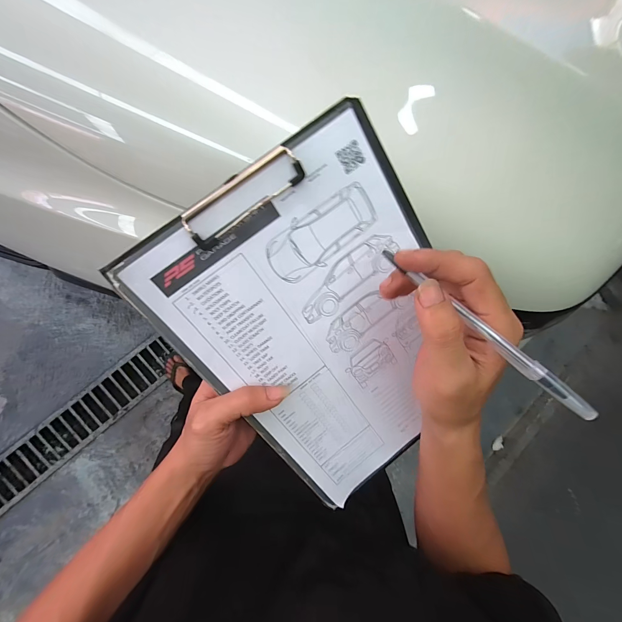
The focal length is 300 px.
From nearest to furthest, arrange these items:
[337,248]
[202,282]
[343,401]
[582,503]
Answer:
[202,282] → [337,248] → [343,401] → [582,503]

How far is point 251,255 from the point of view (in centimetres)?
23.4

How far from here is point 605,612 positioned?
0.958 meters

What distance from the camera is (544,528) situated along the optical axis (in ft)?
4.199

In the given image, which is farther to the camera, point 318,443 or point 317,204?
point 318,443

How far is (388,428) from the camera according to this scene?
309mm

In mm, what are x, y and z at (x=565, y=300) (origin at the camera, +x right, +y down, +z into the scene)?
(424, -19, 501)

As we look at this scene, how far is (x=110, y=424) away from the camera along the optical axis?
1.298 meters

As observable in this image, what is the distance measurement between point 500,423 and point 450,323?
179.7cm

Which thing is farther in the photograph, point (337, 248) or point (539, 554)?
point (539, 554)

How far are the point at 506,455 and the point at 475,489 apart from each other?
1614 mm

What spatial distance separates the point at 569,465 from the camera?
4.181ft

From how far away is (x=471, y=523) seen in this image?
276 millimetres

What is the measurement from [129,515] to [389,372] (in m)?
0.270

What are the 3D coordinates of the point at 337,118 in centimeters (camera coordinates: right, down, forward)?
(2.1, -14.8, 22.5)

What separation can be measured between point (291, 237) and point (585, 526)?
5.386 ft

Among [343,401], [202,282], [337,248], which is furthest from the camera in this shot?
[343,401]

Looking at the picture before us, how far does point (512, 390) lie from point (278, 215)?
182.1 centimetres

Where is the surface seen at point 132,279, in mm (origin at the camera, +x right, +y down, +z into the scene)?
(-127, -23, 208)

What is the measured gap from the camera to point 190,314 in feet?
0.755

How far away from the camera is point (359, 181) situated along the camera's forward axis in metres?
0.243

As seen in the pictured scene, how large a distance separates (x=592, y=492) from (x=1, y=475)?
233.0 cm

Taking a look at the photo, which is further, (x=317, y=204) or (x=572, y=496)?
(x=572, y=496)
